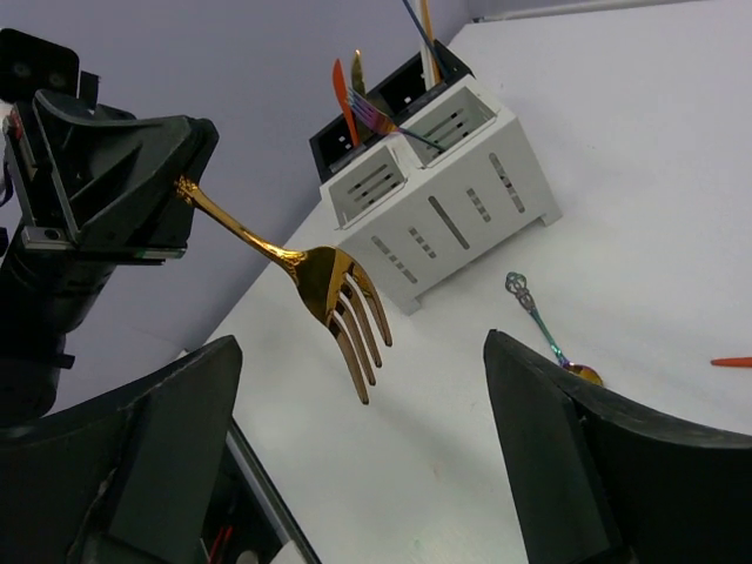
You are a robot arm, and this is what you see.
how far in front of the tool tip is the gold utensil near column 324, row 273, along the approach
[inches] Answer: 1.0 inches.
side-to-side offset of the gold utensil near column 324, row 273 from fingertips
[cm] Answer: Approximately 1.3 centimetres left.
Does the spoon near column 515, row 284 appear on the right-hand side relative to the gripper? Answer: Yes.
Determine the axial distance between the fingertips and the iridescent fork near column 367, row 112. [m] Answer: About 0.336 metres.
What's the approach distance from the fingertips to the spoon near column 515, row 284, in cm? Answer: Around 20.2 centimetres forward.
